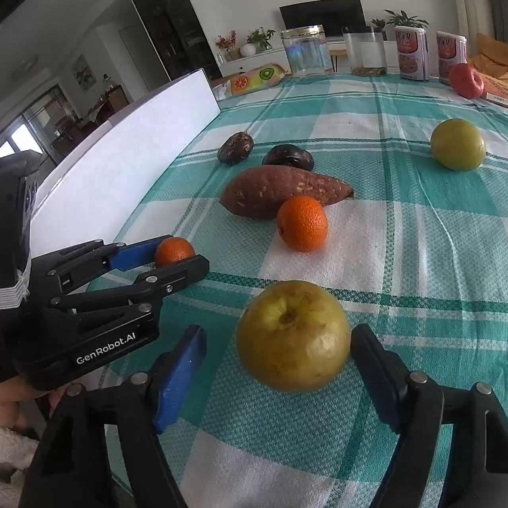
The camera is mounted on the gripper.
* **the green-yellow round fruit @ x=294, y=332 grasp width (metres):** 0.045
